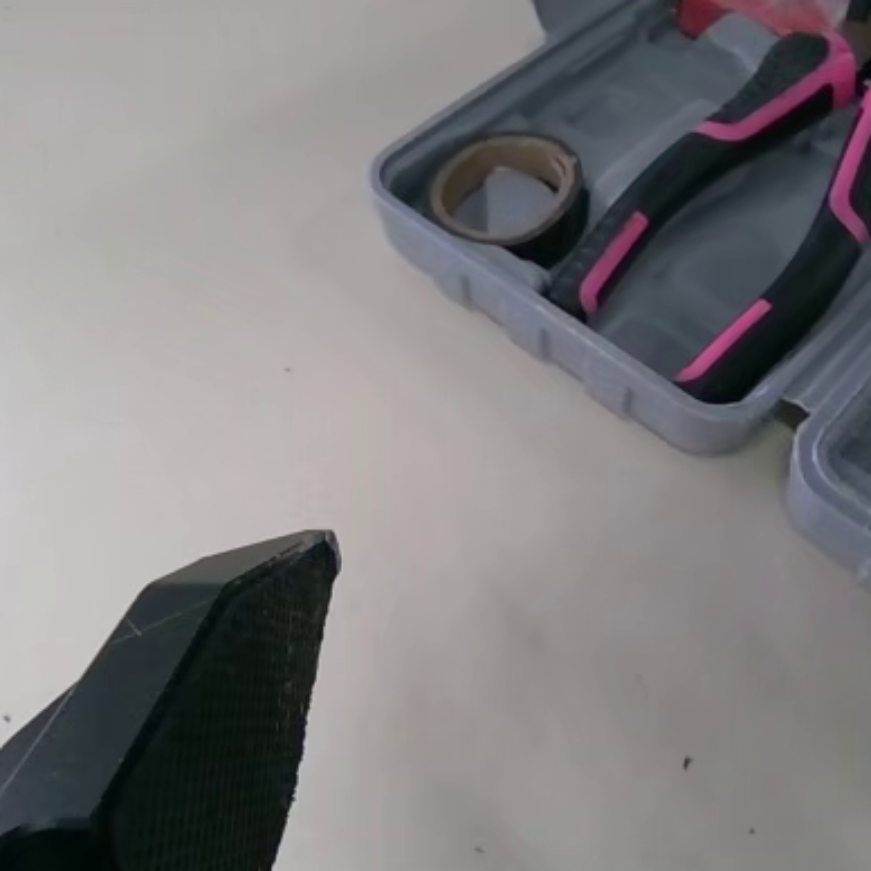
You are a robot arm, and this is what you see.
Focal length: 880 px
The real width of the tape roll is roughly 41 millimetres.
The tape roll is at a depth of 237 millimetres.
